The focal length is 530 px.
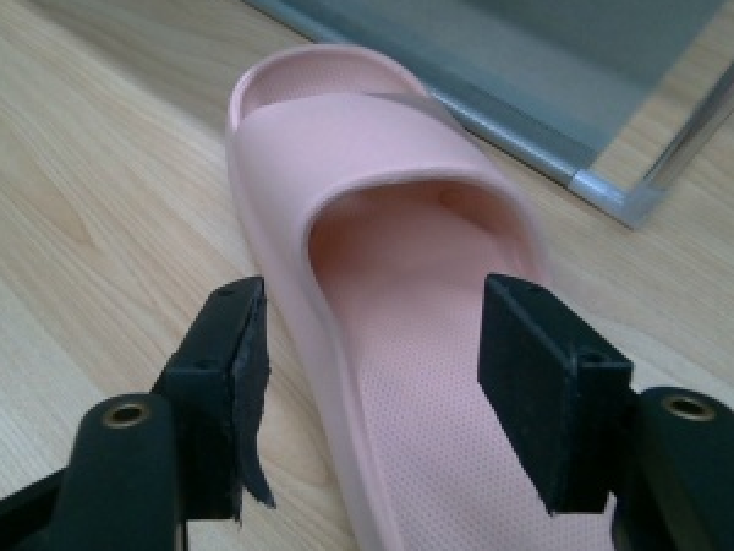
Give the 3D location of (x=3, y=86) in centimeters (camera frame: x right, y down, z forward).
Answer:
(-20.7, -10.8, 28.9)

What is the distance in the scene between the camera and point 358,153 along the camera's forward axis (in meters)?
0.167

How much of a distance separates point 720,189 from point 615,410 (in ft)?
0.773

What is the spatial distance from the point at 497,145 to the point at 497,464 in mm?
159

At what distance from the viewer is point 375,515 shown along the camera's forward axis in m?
0.165

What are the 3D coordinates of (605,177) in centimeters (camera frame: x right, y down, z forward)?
(11.3, -4.7, 26.2)

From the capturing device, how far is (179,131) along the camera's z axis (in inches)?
10.80

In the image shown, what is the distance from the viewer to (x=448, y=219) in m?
0.226

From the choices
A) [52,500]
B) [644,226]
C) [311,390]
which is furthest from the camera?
[644,226]

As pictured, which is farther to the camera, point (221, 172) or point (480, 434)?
point (221, 172)

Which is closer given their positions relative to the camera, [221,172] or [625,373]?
[625,373]

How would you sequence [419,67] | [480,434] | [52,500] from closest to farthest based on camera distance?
[52,500] → [480,434] → [419,67]

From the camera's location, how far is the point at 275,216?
0.174 m

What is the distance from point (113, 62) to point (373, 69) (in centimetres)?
16.1

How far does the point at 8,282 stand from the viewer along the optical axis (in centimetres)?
23.2

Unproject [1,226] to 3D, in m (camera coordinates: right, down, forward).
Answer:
(-0.178, -0.024, 0.246)

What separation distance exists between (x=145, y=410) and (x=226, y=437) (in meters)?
0.011

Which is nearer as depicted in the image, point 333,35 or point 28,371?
point 28,371

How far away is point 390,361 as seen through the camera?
18.7cm

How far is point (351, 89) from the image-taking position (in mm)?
248

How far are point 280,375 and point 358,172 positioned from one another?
0.096 metres

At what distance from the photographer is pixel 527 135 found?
0.882ft

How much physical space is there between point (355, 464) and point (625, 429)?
0.114 meters
